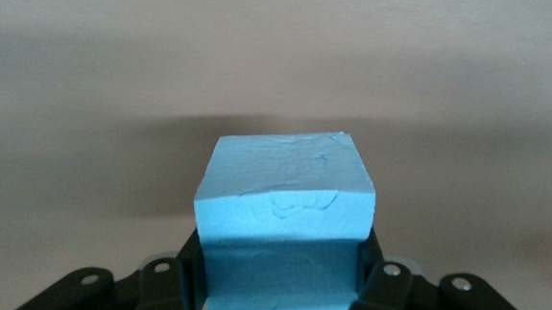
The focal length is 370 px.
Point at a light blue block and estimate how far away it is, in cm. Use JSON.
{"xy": [284, 204], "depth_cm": 12.9}
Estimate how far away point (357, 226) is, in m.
0.134
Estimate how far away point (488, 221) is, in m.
0.303
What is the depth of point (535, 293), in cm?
32.8
